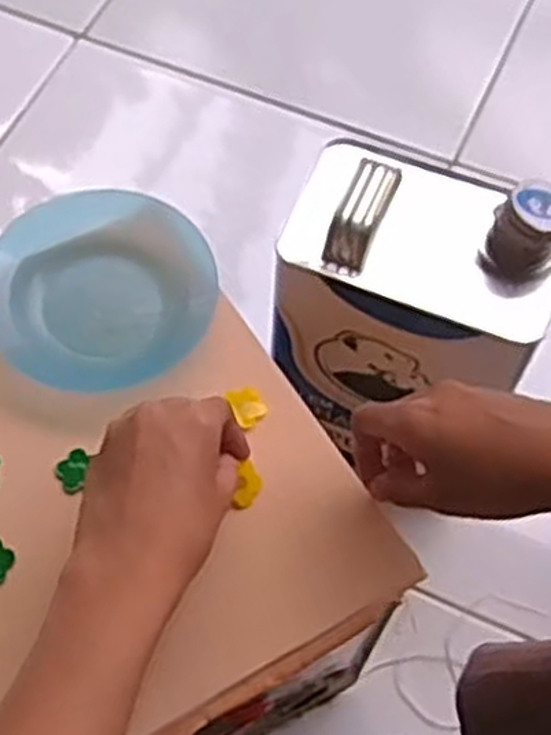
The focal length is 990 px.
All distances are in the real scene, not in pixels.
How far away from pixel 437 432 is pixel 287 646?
130 millimetres

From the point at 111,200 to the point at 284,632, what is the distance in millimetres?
267

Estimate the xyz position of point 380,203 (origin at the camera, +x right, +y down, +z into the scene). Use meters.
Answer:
(0.061, -0.096, 0.596)

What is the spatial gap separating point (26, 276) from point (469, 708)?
1.118 feet

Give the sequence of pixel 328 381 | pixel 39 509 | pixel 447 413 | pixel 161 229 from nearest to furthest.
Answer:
pixel 447 413, pixel 39 509, pixel 161 229, pixel 328 381

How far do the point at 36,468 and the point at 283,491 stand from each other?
0.13 metres

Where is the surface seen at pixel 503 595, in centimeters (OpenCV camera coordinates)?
(16.5, 16.6, 72.6)

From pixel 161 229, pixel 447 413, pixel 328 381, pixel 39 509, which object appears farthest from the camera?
pixel 328 381

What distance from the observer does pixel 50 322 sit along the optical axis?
0.55 m

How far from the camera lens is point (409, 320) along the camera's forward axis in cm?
59.4

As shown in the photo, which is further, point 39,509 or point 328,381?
point 328,381

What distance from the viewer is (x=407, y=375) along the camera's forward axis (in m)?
0.64

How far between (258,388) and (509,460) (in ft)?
0.57

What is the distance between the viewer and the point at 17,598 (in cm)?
48.0

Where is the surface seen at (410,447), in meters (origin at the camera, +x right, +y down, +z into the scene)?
(0.059, 0.035, 0.438)

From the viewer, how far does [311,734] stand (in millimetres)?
678

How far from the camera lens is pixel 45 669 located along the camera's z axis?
0.34m

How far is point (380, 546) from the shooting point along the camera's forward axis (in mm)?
497

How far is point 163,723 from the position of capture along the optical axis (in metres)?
0.45

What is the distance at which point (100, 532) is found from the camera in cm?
40.2

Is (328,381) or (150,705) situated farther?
(328,381)

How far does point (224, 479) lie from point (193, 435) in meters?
0.04
